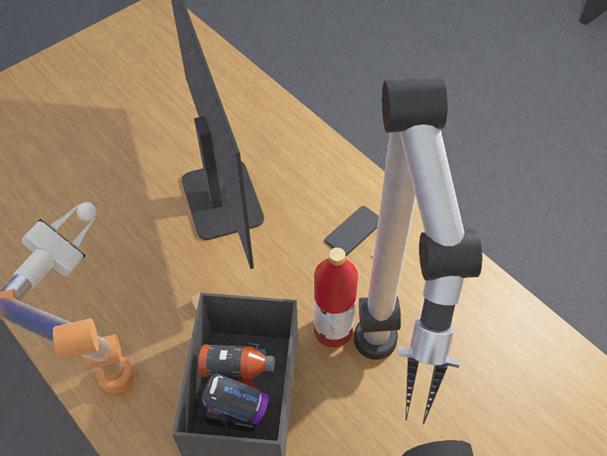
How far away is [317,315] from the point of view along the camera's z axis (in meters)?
1.556

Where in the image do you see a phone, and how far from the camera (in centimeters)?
[353, 230], 180.6 centimeters

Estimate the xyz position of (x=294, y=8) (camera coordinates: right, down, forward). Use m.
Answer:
(-0.041, -1.018, 3.439)

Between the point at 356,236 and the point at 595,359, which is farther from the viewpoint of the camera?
the point at 356,236

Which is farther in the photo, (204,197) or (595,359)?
(204,197)

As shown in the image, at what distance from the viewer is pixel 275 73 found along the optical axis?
319.4 centimetres

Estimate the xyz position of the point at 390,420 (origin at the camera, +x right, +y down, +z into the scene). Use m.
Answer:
(0.181, 0.401, 1.540)

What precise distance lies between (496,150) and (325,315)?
1.656 metres

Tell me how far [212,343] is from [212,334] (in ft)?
0.068

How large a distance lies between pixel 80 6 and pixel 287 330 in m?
2.455

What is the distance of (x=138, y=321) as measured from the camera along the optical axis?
1.677 metres

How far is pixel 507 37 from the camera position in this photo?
331.2 cm

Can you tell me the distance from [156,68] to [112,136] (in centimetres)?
27.7

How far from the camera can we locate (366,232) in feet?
5.916

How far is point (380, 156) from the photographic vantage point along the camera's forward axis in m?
2.919

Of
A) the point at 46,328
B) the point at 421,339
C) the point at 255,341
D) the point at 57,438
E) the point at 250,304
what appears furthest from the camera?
the point at 57,438

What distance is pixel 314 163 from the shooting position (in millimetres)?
1939

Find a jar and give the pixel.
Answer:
[234, 399]

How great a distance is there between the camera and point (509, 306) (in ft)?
5.549
